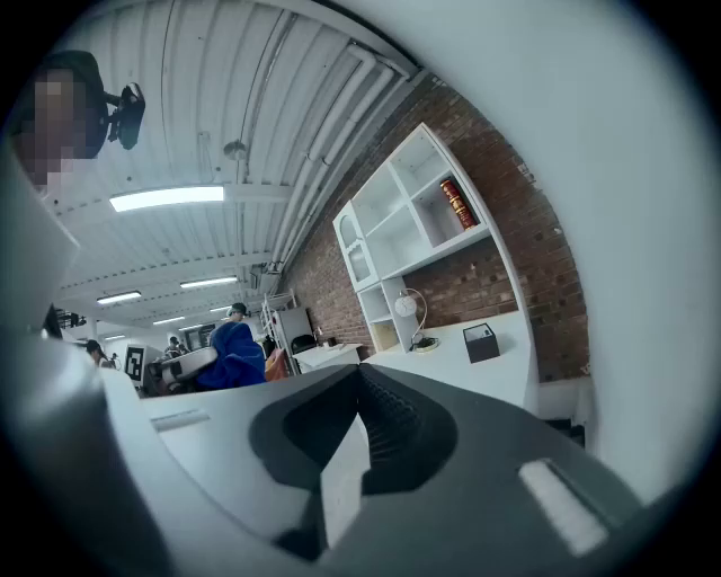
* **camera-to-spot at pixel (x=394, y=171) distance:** 2.9 feet
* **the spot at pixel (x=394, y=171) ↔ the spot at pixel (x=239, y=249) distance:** 10.6 feet
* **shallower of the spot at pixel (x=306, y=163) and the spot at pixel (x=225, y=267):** the spot at pixel (x=306, y=163)
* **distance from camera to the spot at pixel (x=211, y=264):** 9.0 feet
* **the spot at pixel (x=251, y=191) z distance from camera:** 5.5 feet
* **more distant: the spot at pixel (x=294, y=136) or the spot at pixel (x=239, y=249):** the spot at pixel (x=239, y=249)
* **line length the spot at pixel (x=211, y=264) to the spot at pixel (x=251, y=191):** 6.9 feet
